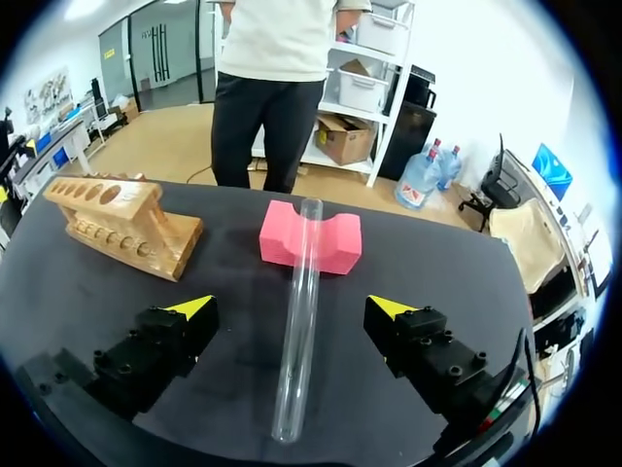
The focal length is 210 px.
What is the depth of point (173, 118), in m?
2.244
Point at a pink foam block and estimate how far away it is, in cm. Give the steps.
Position in the image: (283, 238)
Endpoints: (261, 229), (361, 247)
Span in the image = √((361 − 261)² + (247 − 229)²) = 102 px
True span ≈ 8.1 cm
Distance = focal length × true span / span in the image = 210 × 8.1 / 102 = 16.7 cm
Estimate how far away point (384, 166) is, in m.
1.510
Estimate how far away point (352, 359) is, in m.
0.132
